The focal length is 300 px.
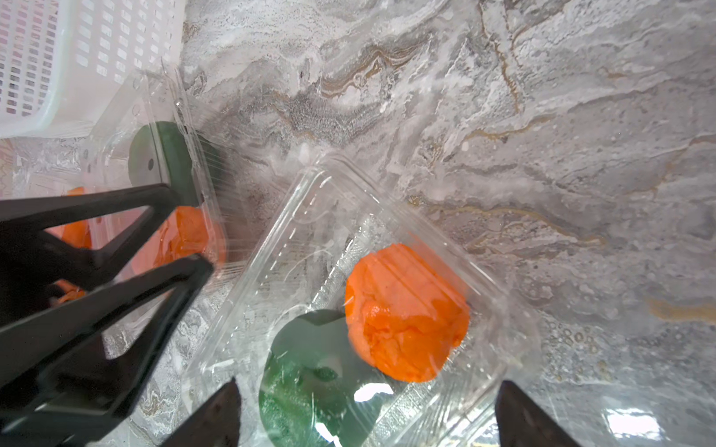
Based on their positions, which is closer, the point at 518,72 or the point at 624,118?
the point at 624,118

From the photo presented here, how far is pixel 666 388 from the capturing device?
0.127 meters

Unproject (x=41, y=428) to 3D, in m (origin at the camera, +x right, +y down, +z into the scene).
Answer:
(-0.122, 0.074, 0.115)

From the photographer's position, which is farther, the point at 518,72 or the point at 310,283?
the point at 310,283

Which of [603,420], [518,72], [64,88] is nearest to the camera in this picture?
[603,420]

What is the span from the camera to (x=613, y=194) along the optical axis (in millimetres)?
141

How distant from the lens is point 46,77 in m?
0.441

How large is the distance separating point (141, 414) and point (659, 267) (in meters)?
0.461

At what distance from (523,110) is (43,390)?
243 mm

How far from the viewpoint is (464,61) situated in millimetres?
182

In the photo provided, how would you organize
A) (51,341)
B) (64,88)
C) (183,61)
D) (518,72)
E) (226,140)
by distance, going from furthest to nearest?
1. (183,61)
2. (226,140)
3. (64,88)
4. (518,72)
5. (51,341)

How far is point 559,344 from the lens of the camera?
0.147 meters

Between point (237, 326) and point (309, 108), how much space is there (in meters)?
0.186

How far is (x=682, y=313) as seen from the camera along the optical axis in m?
0.126

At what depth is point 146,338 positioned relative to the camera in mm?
144

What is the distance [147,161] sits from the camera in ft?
0.735

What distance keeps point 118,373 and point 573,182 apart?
238 mm

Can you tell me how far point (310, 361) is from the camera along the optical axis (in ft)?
0.482

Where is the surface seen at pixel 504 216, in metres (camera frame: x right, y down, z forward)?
(0.082, -0.003, 0.164)

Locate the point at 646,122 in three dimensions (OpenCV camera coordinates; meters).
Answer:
(0.136, -0.044, 0.138)

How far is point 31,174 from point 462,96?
754 millimetres

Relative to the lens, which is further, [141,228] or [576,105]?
[141,228]

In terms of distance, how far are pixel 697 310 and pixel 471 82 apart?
14.9 centimetres
